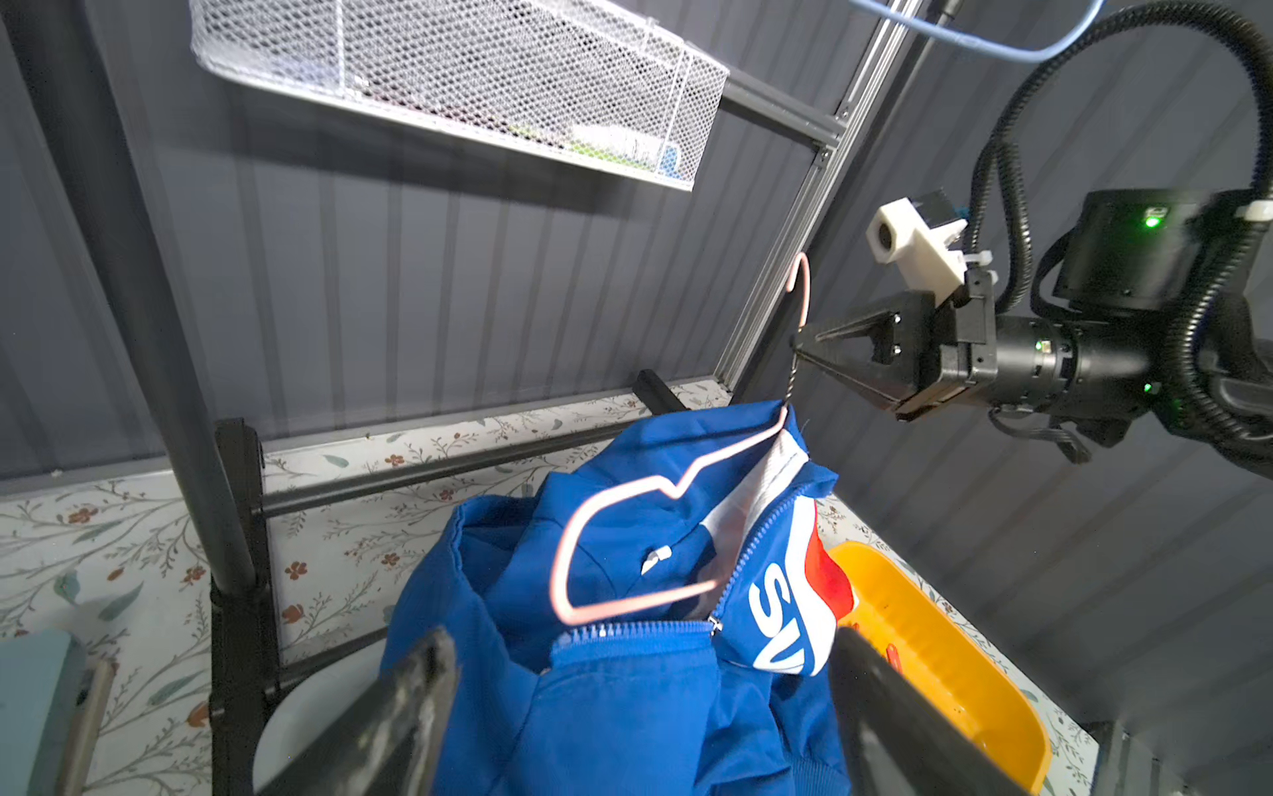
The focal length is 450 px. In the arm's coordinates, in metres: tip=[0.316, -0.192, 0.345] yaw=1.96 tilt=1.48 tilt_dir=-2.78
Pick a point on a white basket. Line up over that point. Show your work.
White basket: at (567, 81)
Where the gripper would land: below the picture
Error right in the picture ≈ -0.085 m
Error up in the picture ≈ 0.399 m
Picture right, in the arm's axes = (cos(yaw), sin(yaw)) = (cos(1.96), sin(1.96)) = (-0.379, 0.925)
Picture up, in the arm's axes = (-sin(yaw), cos(yaw)) = (-0.925, -0.379)
Move = error right · picture right + error up · picture up = -0.085 · (-0.379, 0.925) + 0.399 · (-0.925, -0.379) = (-0.337, -0.230) m
Target = tip + move = (0.316, -0.192) + (-0.337, -0.230) = (-0.021, -0.422) m
Distance to move = √((-0.337)² + (-0.230)²) = 0.408 m
Lined up already (within 0.02 m)? 0.408 ≥ 0.02, so no
